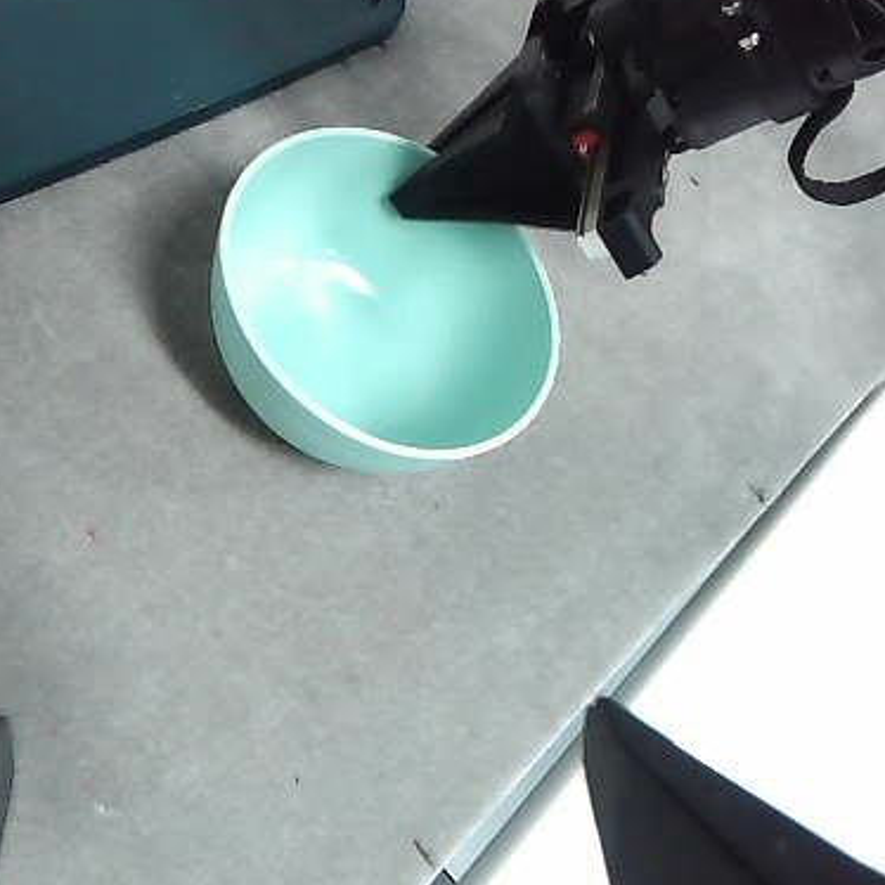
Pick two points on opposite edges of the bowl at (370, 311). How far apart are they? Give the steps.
Real size ≈ 11.7 cm
Edge pixels: (385, 133), (385, 472)
Size in pixels = 472 − 133 = 339 px
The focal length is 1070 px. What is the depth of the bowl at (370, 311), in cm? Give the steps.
Depth = focal length × real size ÷ size in pixels = 1070 × 11.7 ÷ 339 = 36.9 cm
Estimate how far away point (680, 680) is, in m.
0.40
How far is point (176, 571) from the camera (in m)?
0.34
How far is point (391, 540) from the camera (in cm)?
37.1
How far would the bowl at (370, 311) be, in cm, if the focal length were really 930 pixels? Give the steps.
Depth = focal length × real size ÷ size in pixels = 930 × 11.7 ÷ 339 = 32.1 cm
